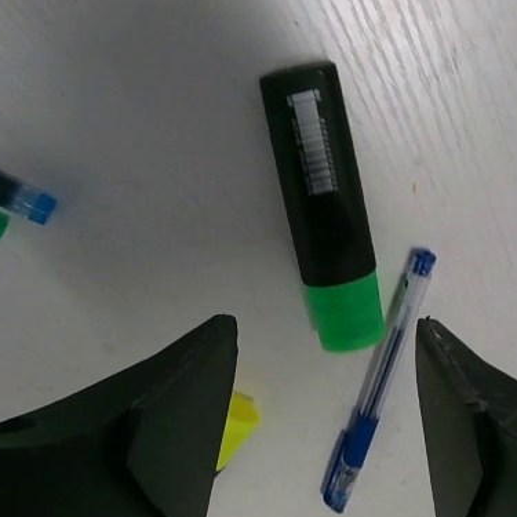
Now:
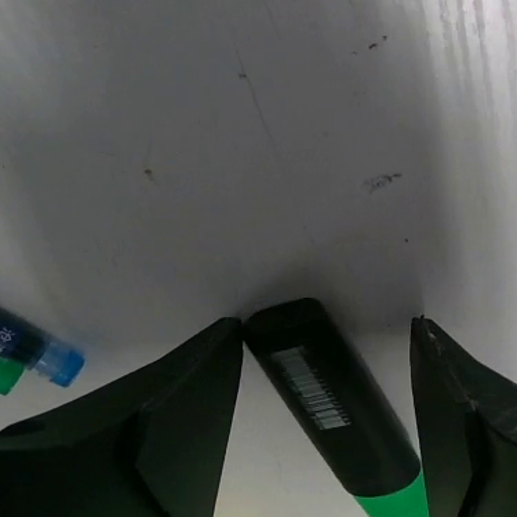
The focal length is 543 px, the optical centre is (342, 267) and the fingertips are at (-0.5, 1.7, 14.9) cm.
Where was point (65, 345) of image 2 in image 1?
[37, 189]
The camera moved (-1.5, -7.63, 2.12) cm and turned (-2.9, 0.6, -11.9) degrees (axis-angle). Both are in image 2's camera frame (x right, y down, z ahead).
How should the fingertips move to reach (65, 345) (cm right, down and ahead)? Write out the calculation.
Match in image 1: (37, 189)
Lens distortion: small
With the camera's turn undone = (37, 189) rotated by (2.9, -0.6, 11.9) degrees = (52, 97)
Parallax in y = 97 - 345 = -248 px
Pixels from centre = 97 - 267 = -170 px
Depth = (focal length * move down - pixels from centre * move ahead) / parallax = (543 * (-7.63) - (-170) * 2.12) / (-248) = (-4143.09 - (-360.4)) / (-248) = -3782.69 / (-248) = 15.3 cm
Right of the camera = (x - centre x) * depth / focal length = (65 - 342) * 15.3 / 543 = -7.8 cm
Down from the camera = (y - centre y) * depth / focal length = (345 - 267) * 15.3 / 543 = 2.2 cm
From the fingertips = (right, down, depth) - fingertips = (-7.8, 2.2, 15.3) - (-0.5, 1.7, 14.9) = (-7.3, 0.5, 0.4) cm
If I closed now, would that point be between the fingertips? no
